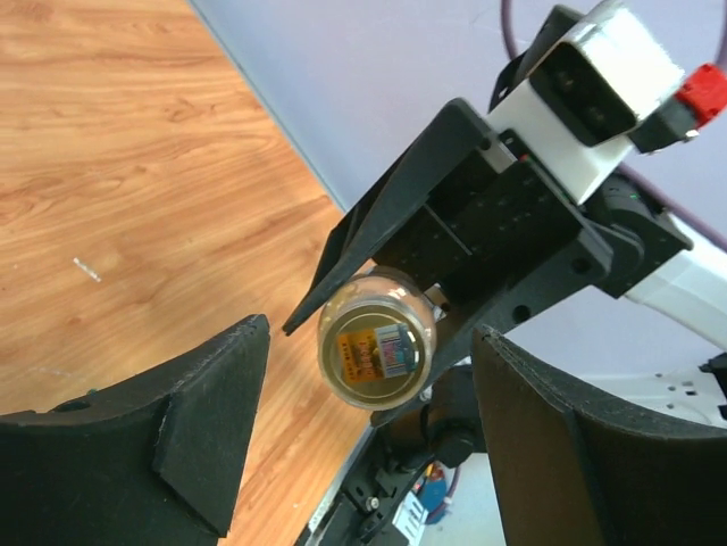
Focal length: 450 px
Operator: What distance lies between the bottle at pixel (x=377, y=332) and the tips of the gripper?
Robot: 5 millimetres
